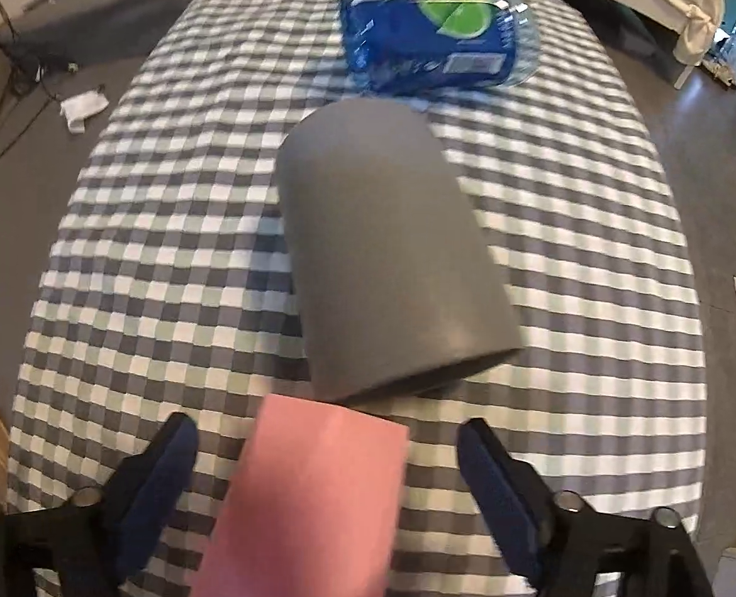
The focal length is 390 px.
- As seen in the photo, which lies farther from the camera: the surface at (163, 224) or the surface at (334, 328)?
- The surface at (163, 224).
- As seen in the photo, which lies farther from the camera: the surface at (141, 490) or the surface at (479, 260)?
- The surface at (479, 260).
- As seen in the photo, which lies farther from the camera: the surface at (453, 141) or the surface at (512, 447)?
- The surface at (453, 141).
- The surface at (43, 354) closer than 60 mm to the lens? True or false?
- False.
